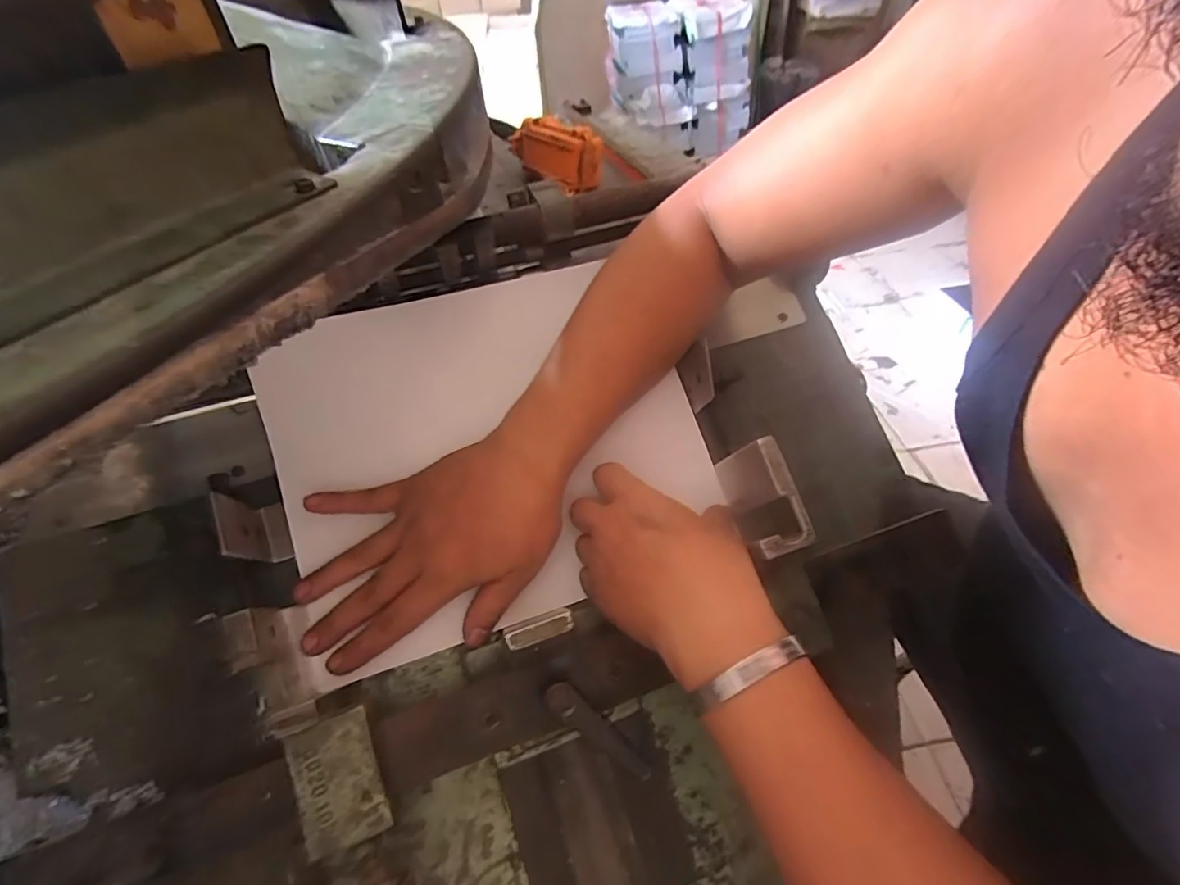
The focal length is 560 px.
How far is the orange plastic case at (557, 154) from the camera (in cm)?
61.4
